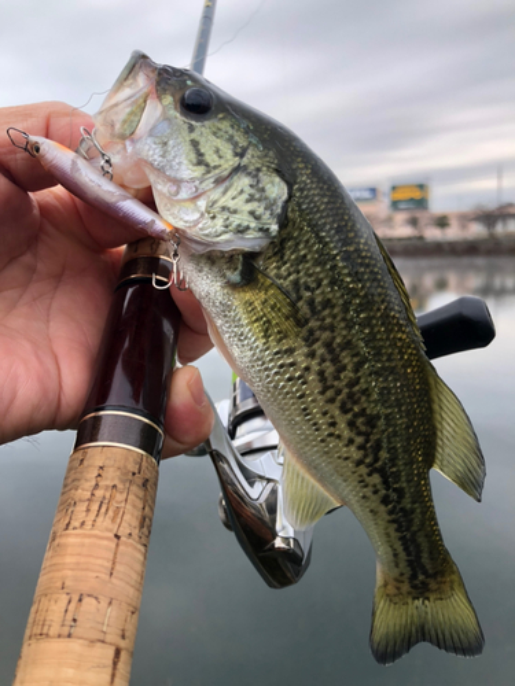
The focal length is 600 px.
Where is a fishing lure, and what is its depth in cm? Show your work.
Position in the image: (99, 190)
Endpoints: (11, 126), (186, 284)
Size in pixels = sqrt((186 - 11)^2 + (284 - 126)^2) = 236 px
Real size ≈ 7.5 cm
Depth = focal length * real size / size in pixels = 600 * 7.5 / 236 = 19.1 cm
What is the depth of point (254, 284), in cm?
21.0
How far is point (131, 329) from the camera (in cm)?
20.2
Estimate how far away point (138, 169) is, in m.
0.207
